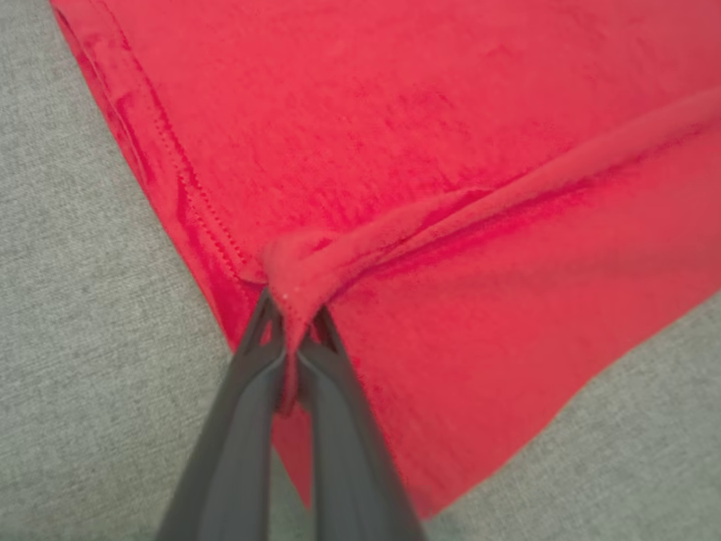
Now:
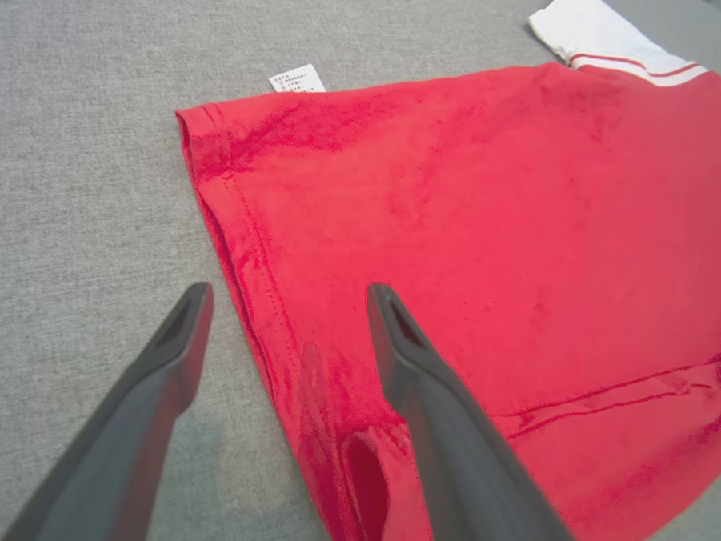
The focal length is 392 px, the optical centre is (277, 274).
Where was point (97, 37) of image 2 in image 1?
out of view
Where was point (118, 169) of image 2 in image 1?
[49, 213]
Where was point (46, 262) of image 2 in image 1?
out of view
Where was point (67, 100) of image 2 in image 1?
out of view
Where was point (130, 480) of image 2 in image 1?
on the gripper
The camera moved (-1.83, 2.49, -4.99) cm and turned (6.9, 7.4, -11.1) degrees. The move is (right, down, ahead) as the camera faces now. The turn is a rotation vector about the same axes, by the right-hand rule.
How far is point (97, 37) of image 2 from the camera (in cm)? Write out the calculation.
Same point in image 1: out of view, so can't triangulate
Depth ≈ 19.4 cm
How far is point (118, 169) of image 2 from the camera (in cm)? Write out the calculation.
Same point in image 1: (49, 213)
Lens distortion: small
With the camera's turn undone = (49, 213) rotated by (-6.9, -7.4, 11.1) degrees = (-6, 207)
Shift in x = -6 − 118 = -124 px
Pixels from centre = -6 − 277 = -283 px
Depth = (focal length × move right − pixels from centre × move ahead) / shift = (392 × (-1.83) − (-283) × (-4.99)) / (-124) = (-717.36 − 1412.17) / (-124) = -2129.53 / (-124) = 17.2 cm
